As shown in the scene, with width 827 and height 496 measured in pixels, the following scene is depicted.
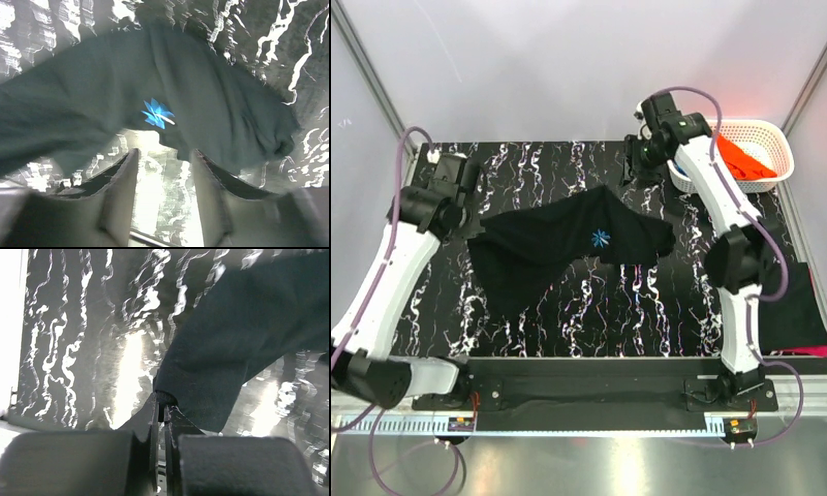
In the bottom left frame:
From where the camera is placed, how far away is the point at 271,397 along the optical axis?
0.40m

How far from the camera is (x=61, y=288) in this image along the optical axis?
1.214ft

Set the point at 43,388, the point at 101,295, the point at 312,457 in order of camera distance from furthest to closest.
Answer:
1. the point at 43,388
2. the point at 101,295
3. the point at 312,457

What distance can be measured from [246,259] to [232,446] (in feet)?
1.33

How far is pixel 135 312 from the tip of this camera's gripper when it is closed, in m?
0.27

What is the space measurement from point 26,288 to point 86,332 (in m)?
0.14

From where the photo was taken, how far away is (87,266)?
36.1cm

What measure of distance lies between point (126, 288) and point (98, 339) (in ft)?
0.36

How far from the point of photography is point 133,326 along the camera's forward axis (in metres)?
0.38

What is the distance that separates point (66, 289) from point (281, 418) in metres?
0.49

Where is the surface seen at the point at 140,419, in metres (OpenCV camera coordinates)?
(-0.012, 0.022, 0.096)

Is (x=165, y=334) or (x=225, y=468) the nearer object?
(x=225, y=468)

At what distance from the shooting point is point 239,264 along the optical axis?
1.158ft

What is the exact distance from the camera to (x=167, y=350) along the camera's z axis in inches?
15.11

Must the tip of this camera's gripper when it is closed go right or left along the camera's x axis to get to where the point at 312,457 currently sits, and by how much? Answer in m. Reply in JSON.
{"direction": "right", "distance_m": 0.025}

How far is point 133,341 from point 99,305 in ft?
0.29

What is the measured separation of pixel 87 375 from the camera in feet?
1.31

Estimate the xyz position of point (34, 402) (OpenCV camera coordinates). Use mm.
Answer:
(-274, 58, 415)

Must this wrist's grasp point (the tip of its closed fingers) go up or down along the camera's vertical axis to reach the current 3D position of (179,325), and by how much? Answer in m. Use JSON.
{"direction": "up", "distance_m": 0.111}

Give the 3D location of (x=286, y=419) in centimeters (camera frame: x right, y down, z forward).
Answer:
(24.7, 9.2, 40.4)

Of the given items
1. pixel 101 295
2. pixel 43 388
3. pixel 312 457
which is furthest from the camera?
pixel 43 388

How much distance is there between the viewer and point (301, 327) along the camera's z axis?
370mm

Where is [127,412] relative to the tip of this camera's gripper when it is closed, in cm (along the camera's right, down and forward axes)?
(-7.6, 6.0, 26.3)

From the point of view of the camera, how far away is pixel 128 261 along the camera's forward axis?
0.36m

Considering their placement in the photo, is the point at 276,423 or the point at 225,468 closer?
the point at 225,468

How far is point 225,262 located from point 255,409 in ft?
0.93

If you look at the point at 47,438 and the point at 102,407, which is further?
the point at 102,407
